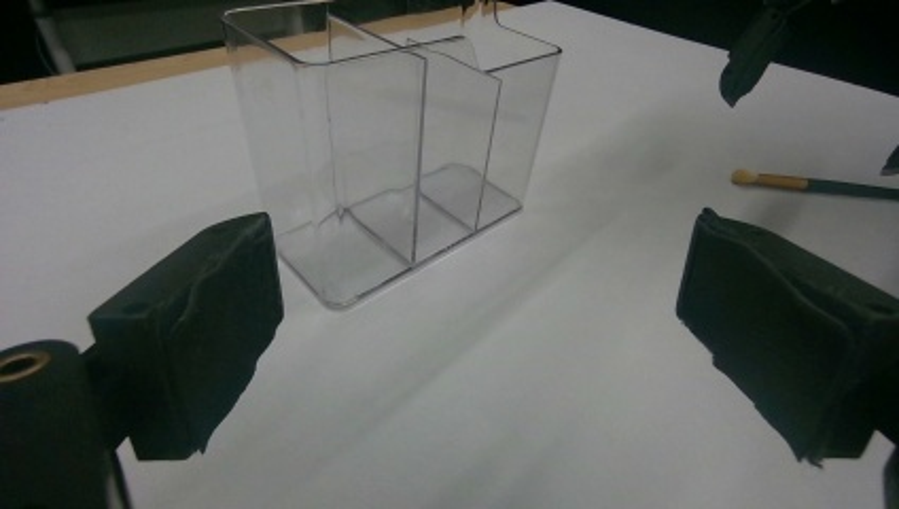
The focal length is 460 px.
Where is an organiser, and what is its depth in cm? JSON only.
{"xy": [395, 100], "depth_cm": 15.0}
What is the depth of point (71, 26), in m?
1.28
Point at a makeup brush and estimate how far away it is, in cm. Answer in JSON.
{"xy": [787, 183], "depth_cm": 30.0}
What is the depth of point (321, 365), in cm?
17.3
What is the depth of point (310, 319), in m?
0.19
